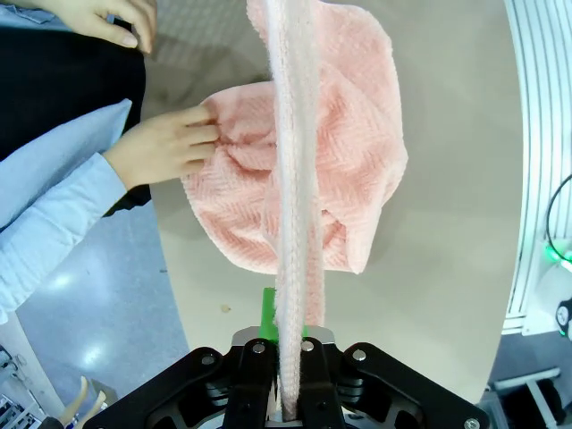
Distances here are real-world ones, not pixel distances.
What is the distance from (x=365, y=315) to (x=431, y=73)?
379 millimetres

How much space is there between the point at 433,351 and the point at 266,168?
1.371ft

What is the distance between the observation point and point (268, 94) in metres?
0.429

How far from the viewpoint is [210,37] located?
1.384ft

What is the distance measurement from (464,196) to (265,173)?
0.951 ft

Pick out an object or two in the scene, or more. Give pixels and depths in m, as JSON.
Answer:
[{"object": "towel", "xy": [348, 135], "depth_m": 0.364}]

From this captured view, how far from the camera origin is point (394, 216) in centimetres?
44.6

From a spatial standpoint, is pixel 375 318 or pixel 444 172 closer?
pixel 444 172

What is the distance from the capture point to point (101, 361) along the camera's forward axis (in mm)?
2004

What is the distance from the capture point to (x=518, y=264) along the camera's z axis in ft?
1.847

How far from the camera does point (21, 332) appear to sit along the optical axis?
2271mm

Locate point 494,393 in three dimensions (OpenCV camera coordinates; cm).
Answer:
(117.0, 97.0, 134.9)

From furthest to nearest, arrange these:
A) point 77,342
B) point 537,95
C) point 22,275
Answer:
point 77,342 → point 537,95 → point 22,275

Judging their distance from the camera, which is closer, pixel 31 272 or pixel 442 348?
pixel 31 272

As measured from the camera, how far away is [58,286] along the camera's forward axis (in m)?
1.881

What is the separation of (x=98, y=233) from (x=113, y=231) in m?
0.132

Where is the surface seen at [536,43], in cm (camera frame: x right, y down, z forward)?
(50.0, -35.1, 42.9)

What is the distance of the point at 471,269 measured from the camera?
1.452 feet
